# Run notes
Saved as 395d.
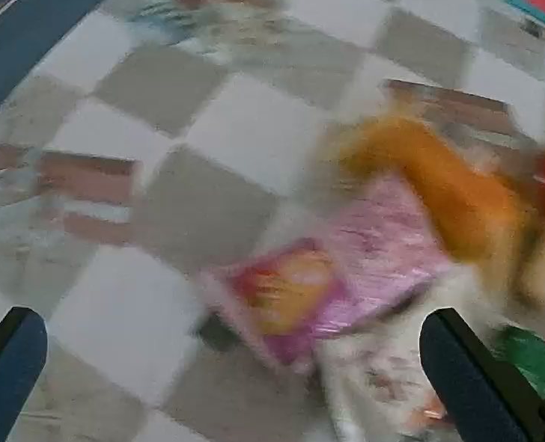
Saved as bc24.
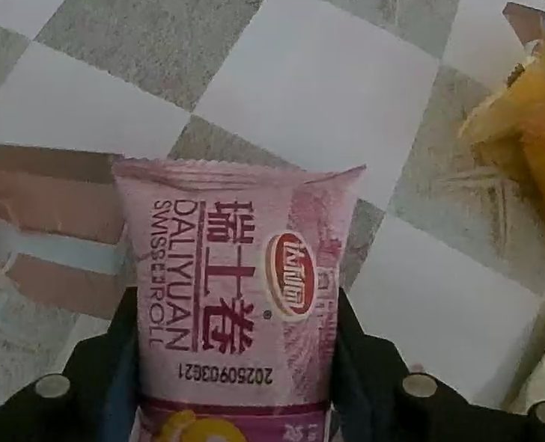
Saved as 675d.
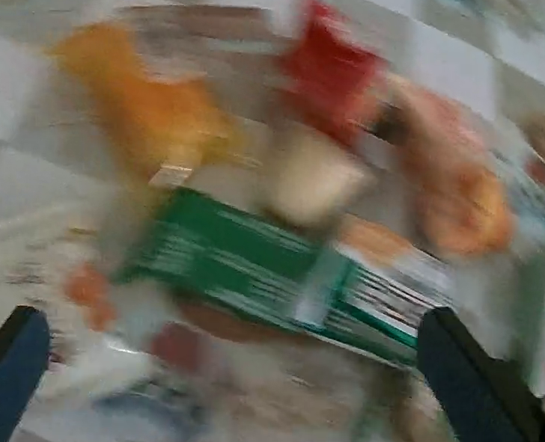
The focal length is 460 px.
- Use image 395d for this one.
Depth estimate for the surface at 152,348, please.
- Approx. 201 millimeters.
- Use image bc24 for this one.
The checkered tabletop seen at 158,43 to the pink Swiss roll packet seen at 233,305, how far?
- Approx. 93 millimeters.
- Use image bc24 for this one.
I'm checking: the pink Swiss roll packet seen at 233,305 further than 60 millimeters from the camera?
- Yes.
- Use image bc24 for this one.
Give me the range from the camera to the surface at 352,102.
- Approx. 141 millimeters.
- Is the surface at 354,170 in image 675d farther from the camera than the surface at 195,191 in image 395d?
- No.
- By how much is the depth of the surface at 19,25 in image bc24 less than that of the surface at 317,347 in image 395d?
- 44 millimeters.
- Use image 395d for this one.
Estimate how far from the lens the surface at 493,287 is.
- Approx. 228 millimeters.
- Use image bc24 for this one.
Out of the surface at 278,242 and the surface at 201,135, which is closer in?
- The surface at 278,242.
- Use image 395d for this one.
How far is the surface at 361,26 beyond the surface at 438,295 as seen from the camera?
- Approx. 97 millimeters.
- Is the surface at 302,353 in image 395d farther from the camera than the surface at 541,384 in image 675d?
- No.
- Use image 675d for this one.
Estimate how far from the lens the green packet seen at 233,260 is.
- Approx. 185 millimeters.
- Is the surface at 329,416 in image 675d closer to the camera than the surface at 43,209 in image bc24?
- No.
